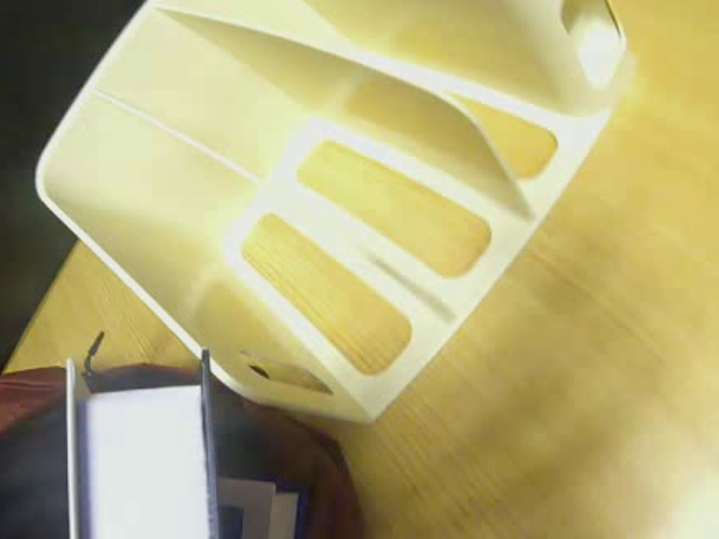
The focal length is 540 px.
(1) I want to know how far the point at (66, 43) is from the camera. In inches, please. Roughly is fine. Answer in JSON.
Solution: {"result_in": 16}
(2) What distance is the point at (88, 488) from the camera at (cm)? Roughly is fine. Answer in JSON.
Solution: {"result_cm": 10}
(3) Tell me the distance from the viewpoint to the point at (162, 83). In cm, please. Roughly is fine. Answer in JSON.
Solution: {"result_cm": 32}
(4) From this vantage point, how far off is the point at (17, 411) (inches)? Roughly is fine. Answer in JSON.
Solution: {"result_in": 14}
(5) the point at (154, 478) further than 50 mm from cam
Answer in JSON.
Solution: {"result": true}
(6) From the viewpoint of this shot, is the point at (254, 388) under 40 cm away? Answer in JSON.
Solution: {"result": true}
